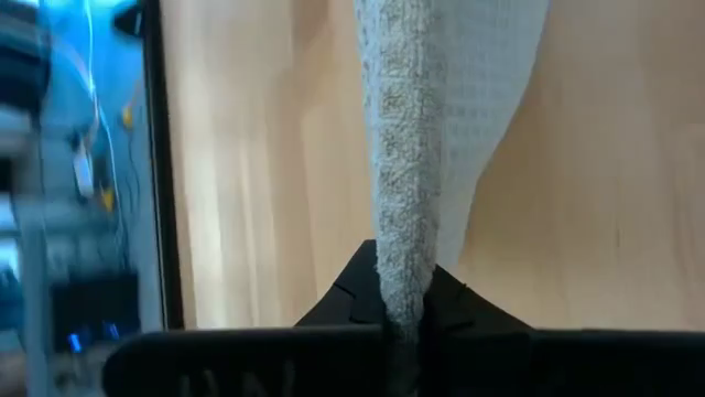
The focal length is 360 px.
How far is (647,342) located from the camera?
0.04 metres

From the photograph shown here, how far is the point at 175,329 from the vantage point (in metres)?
0.44

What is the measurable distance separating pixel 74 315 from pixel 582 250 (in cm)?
298.3

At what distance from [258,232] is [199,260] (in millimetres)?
117

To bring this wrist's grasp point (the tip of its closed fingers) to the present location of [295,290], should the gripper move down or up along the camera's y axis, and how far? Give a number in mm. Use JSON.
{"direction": "down", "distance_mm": 59}

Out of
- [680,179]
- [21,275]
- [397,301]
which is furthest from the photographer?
[21,275]

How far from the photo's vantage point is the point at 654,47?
0.536 feet

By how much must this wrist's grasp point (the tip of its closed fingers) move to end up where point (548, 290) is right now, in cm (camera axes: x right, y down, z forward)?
(9.4, 2.9, 8.3)

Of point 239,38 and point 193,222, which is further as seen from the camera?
point 193,222

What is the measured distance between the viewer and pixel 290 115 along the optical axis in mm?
316

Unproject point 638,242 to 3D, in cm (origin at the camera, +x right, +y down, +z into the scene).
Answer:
(13.5, 1.9, 16.8)

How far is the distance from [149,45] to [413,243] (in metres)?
0.53

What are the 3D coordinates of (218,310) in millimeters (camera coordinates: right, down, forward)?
(-151, 119, 392)

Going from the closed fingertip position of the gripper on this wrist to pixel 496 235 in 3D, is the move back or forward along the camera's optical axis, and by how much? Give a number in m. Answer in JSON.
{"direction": "forward", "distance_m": 0.099}

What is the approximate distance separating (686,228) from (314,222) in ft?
0.76

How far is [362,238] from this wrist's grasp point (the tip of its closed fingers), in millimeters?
160

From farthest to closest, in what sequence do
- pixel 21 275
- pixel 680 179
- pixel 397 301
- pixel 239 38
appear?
pixel 21 275, pixel 239 38, pixel 680 179, pixel 397 301

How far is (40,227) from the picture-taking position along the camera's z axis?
249.3cm

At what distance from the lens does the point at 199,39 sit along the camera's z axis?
405 mm

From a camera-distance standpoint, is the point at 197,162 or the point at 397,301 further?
the point at 197,162

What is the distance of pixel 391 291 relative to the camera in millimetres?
74

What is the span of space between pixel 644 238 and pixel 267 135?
28.9 centimetres

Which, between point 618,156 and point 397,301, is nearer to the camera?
point 397,301

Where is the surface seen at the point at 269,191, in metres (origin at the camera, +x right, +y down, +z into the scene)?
(-0.081, -0.010, 0.335)

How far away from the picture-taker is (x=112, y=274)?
2.53 m

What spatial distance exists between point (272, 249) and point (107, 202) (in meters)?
3.12

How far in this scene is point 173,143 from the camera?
447mm
